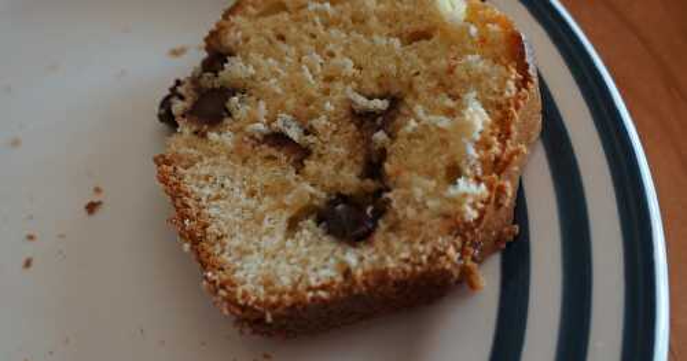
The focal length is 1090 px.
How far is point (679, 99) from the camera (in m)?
0.278
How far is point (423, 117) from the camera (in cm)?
23.2
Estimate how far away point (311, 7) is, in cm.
25.7
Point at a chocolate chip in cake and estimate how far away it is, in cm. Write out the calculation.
Position in the image: (346, 220)
Edges: (322, 209), (374, 229)
Size in pixels = √((374 − 322)² + (229 − 209)²) = 56 px
True size ≈ 1.2 cm
Depth = focal length × true size / size in pixels = 1090 × 1.2 / 56 = 23.4 cm
